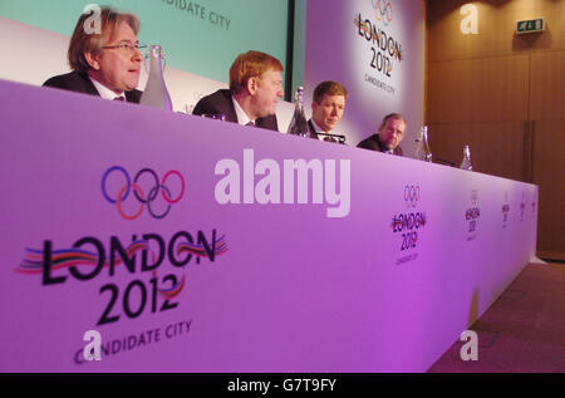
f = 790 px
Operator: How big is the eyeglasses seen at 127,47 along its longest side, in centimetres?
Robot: 16.5 cm
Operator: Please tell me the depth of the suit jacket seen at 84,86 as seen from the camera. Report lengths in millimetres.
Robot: 2962 mm
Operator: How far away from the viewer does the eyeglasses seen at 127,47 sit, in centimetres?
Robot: 297.6 cm
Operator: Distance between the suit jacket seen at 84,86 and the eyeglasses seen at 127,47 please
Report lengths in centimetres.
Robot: 21.6 cm
